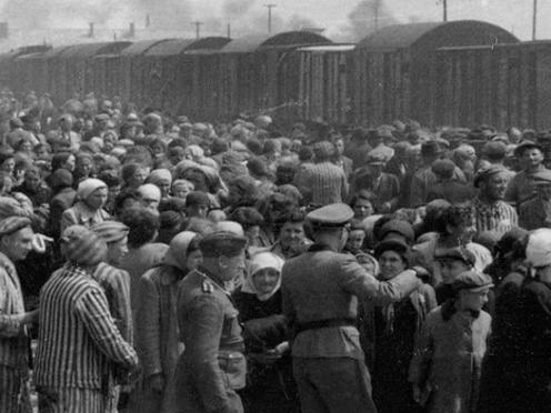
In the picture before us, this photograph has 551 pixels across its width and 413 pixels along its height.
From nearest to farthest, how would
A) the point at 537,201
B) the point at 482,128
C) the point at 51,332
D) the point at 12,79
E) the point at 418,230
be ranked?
the point at 51,332
the point at 418,230
the point at 537,201
the point at 482,128
the point at 12,79

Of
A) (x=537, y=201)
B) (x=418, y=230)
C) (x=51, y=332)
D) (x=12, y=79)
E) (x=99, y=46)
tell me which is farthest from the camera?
(x=12, y=79)

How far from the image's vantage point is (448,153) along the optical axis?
16.2 m

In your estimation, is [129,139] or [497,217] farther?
[129,139]

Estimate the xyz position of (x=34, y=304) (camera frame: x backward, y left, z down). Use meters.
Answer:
(-10.93, 1.68, 0.69)

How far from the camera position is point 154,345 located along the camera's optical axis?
9045mm

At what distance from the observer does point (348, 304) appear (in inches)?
322

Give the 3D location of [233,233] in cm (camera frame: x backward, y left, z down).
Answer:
(-767, 20, 13)

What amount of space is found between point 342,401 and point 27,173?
7.45 meters

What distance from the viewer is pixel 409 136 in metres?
21.0

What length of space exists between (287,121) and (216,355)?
28.6 m

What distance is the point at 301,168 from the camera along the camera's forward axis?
655 inches

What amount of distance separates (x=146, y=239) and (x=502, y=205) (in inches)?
111

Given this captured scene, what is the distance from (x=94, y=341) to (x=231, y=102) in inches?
1234

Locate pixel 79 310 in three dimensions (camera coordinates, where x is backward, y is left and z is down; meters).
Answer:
(-7.92, 0.99, 0.53)

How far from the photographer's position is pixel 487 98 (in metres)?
31.2

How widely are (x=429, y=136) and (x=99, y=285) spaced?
14844 mm

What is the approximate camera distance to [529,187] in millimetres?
13126

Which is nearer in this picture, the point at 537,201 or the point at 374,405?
the point at 374,405

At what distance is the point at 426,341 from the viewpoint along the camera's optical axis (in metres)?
8.51

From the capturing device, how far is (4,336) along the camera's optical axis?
8.23m

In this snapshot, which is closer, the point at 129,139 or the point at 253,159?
the point at 253,159

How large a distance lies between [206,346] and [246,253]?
2383mm
